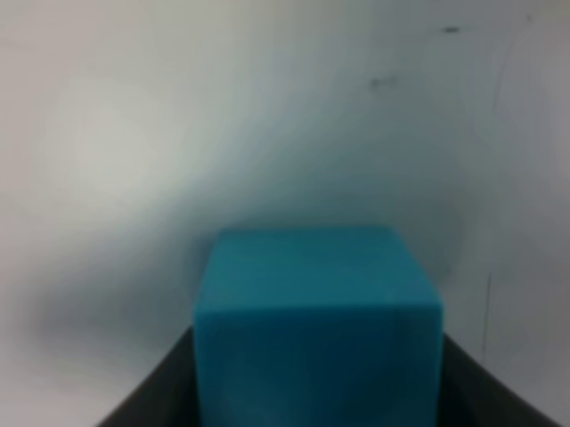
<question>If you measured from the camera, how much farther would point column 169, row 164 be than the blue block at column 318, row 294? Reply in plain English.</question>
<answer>It's 23 mm farther away.</answer>
